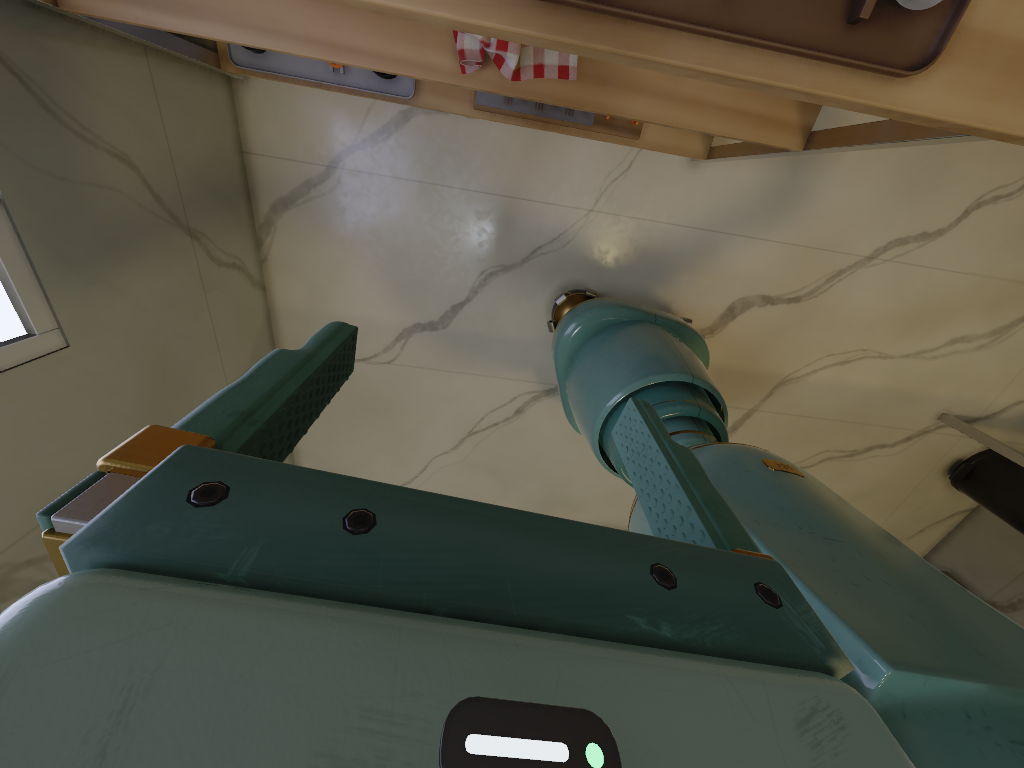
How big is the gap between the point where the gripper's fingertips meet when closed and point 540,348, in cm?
118.9

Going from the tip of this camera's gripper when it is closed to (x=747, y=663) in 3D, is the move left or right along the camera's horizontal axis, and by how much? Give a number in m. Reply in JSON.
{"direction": "right", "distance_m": 0.042}

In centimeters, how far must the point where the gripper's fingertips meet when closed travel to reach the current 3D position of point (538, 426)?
135.7

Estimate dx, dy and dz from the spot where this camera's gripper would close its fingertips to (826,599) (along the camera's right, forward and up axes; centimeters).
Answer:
(28.5, 17.7, -19.0)

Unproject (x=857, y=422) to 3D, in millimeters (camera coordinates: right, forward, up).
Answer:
(1395, 1506, -155)

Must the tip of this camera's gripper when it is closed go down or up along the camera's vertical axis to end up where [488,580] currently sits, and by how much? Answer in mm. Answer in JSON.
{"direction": "down", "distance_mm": 28}

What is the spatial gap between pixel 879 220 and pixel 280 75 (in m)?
1.700

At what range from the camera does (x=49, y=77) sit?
587mm

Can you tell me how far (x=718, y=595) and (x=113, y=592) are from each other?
82mm

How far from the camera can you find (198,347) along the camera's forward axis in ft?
3.154

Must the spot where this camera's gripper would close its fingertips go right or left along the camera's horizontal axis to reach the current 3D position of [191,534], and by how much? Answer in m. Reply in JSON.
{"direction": "left", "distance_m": 0.034}

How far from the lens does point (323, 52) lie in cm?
58.3

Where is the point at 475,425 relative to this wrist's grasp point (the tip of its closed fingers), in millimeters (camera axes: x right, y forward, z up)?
(-139, 1335, -166)

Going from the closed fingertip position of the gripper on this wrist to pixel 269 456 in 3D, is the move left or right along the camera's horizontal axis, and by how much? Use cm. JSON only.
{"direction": "left", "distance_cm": 5.3}

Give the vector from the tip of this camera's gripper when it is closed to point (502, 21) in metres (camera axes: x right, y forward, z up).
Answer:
(-0.001, 0.148, 0.293)

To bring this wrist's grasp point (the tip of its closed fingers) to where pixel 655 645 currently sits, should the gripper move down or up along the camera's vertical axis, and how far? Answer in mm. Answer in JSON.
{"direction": "down", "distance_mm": 38}

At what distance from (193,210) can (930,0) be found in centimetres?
124.6

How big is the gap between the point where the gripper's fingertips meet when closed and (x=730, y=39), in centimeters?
36.5

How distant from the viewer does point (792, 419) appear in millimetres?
1494

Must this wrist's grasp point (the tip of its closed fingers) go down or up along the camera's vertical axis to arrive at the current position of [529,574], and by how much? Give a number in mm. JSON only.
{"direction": "down", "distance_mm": 29}
